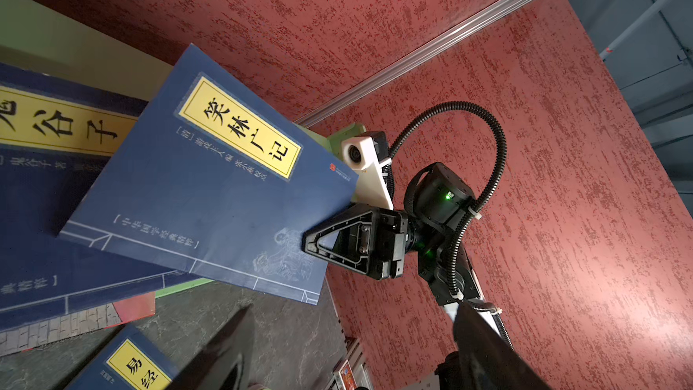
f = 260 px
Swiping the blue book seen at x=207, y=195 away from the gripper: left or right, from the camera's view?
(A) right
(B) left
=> (B) left
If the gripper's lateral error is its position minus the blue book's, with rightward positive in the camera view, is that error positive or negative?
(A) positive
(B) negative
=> (A) positive
